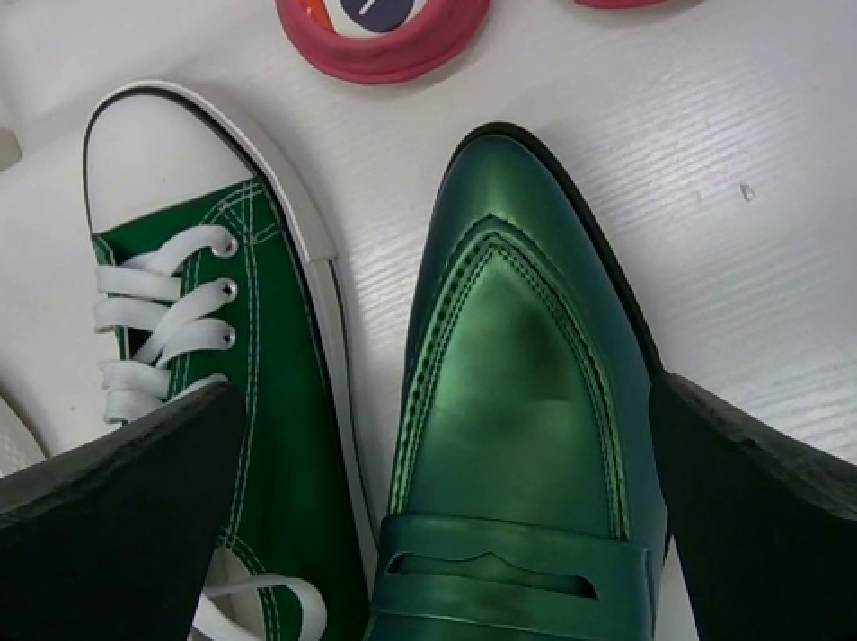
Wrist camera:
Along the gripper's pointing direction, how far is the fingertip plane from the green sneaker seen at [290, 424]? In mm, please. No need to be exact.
Roughly 54 mm.
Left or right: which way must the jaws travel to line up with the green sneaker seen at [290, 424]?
Left.
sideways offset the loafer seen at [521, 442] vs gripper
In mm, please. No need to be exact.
Right by 22 mm.
